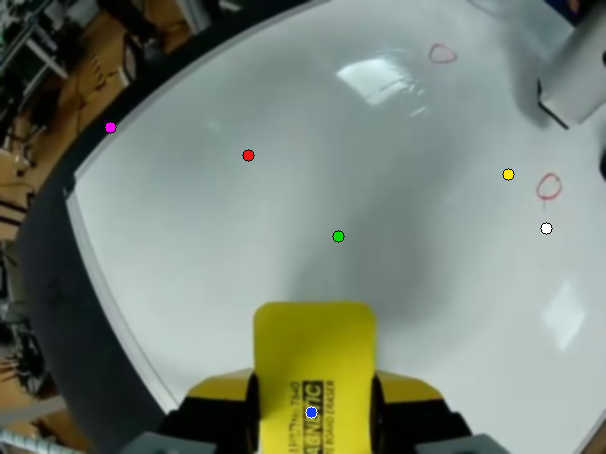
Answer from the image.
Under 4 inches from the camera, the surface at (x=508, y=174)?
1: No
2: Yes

1

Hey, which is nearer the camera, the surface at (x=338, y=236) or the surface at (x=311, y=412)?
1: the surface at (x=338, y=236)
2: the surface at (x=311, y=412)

2

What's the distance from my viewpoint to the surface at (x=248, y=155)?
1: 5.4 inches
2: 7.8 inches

2

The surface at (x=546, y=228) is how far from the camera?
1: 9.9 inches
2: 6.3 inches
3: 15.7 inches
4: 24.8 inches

2

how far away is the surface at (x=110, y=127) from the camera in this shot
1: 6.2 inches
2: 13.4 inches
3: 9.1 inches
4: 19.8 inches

3

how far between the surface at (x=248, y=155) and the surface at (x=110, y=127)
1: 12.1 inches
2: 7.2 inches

2

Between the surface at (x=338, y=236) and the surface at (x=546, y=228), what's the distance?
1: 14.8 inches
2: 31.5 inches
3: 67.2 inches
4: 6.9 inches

4

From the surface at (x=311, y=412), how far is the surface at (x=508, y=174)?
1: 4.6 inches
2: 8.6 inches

2

